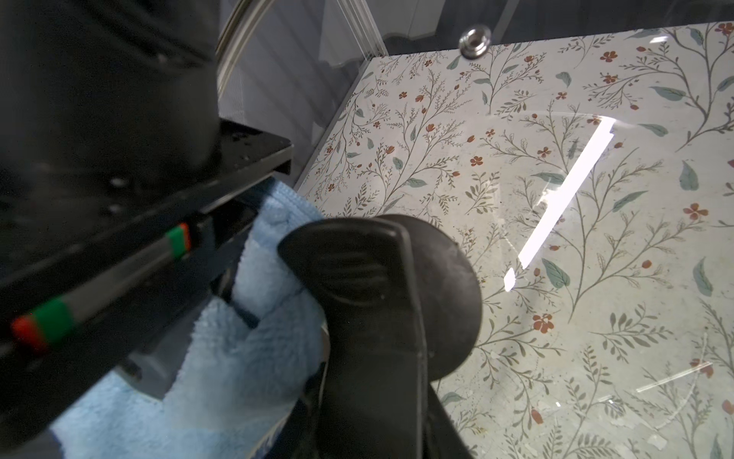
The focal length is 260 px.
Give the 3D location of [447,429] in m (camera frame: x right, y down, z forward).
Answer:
(0.020, 0.047, 0.064)

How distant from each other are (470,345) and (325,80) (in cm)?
59.6

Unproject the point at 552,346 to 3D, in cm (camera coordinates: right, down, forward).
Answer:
(18.0, 10.8, 25.0)

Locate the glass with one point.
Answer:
(556, 238)

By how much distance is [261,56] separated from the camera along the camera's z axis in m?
0.449

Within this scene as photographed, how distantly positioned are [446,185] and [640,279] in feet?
0.717

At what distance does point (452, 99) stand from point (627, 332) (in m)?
0.361

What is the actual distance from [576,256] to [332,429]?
0.998ft

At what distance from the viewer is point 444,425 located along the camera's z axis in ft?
0.215

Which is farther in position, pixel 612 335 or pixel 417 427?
pixel 612 335

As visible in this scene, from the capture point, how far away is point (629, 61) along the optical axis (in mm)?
315

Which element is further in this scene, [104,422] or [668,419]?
[668,419]

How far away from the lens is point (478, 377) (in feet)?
0.881

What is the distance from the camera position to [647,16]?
1.132ft

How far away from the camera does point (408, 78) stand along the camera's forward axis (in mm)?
497

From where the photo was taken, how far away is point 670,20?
1.114ft

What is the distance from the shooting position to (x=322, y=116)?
1.894 ft

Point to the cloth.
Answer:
(255, 350)
